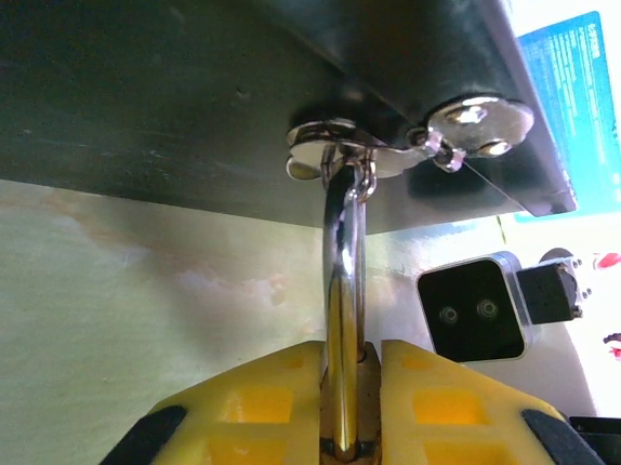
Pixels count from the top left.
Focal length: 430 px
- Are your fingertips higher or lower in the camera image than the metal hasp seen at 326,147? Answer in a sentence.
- The fingertips are lower in the camera image.
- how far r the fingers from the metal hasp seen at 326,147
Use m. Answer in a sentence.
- From the fingertips, the distance to the metal hasp seen at 326,147 comes to 0.049 m.
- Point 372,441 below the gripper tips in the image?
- Yes.
